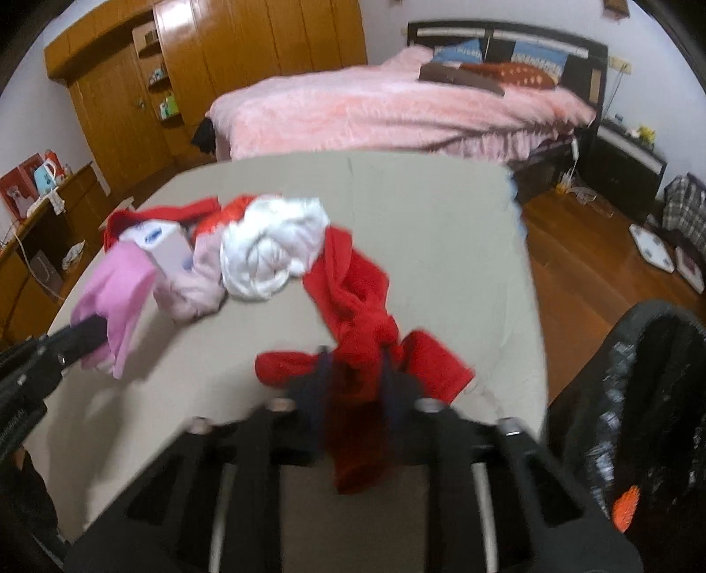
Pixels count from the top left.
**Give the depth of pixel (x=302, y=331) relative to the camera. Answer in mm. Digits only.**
158

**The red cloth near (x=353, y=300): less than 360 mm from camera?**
Yes.

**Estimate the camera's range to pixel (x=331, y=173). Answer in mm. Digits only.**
288

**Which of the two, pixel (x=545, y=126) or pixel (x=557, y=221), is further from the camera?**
pixel (x=557, y=221)

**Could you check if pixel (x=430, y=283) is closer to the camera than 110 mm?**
No.

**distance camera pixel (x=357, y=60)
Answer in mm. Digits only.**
2441

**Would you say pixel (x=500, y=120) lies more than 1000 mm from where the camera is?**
No.

